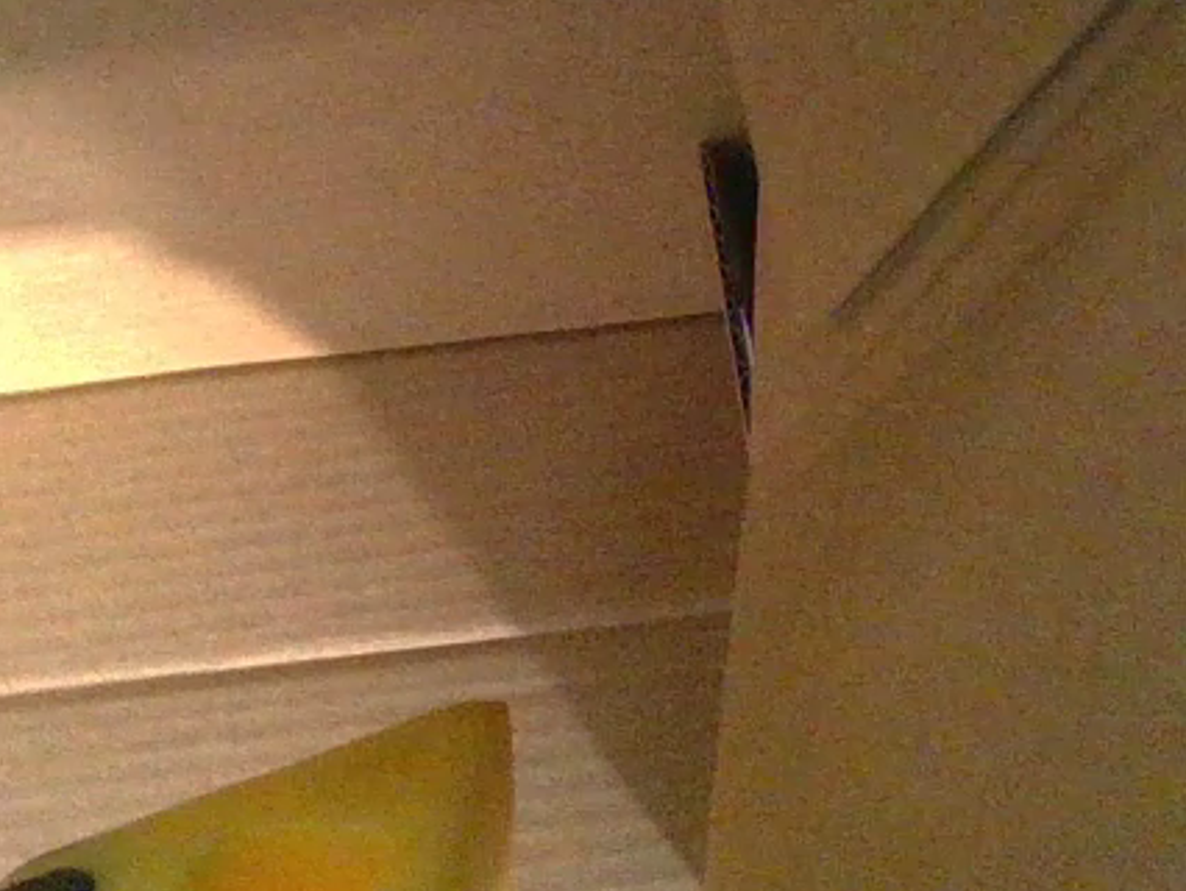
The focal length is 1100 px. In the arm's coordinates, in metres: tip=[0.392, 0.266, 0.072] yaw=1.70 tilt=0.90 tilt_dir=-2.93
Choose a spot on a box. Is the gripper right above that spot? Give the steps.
Box: pixel (232, 388)
Going straight down, the gripper lands at: (666, 795)
Error right in the image ≈ -0.066 m
Error up in the image ≈ 0.059 m
Image right, in the arm's axes = (cos(yaw), sin(yaw)) = (cos(1.70), sin(1.70)) = (-0.129, 0.992)
Image up, in the arm's axes = (-sin(yaw), cos(yaw)) = (-0.992, -0.129)
Move = error right · image right + error up · image up = -0.066 · (-0.129, 0.992) + 0.059 · (-0.992, -0.129) = (-0.050, -0.073) m
Goal = tip + move = (0.392, 0.266) + (-0.050, -0.073) = (0.342, 0.193) m
Distance to move = √((-0.050)² + (-0.073)²) = 0.088 m
Lined up (within 0.02 m)? 0.088 ≥ 0.02, so no
